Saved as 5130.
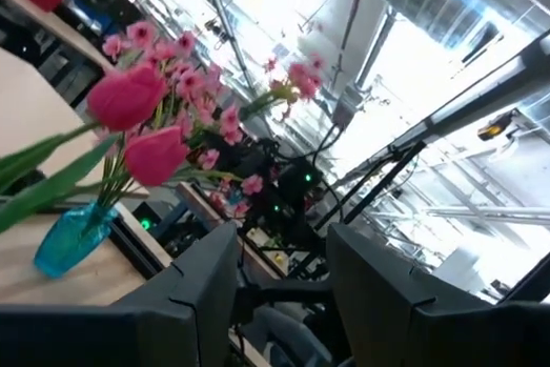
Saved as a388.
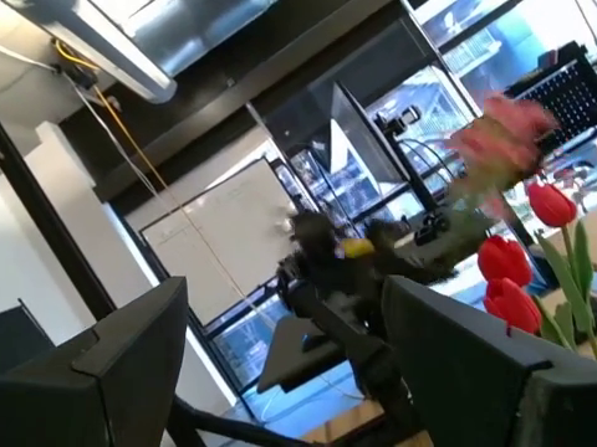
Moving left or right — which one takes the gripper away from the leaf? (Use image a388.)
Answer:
Left.
